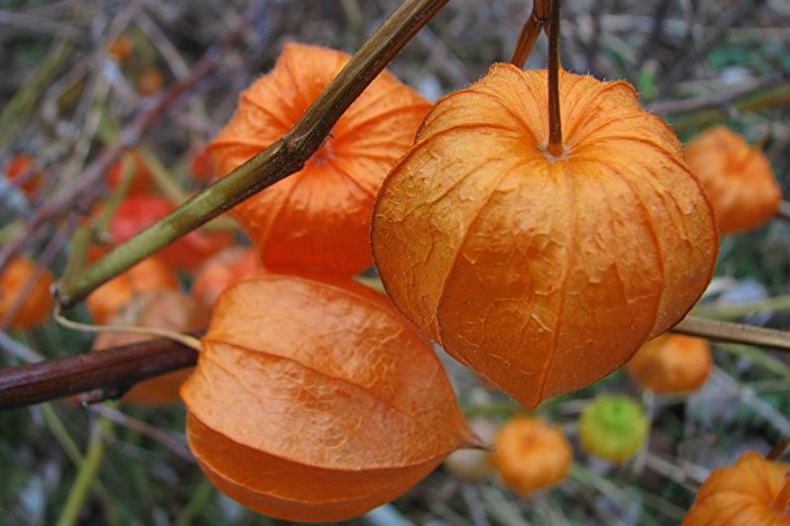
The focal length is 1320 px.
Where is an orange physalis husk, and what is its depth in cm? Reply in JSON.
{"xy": [542, 231], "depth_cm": 18.2}
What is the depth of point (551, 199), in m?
0.183
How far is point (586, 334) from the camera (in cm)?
18.4
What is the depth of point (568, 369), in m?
0.187
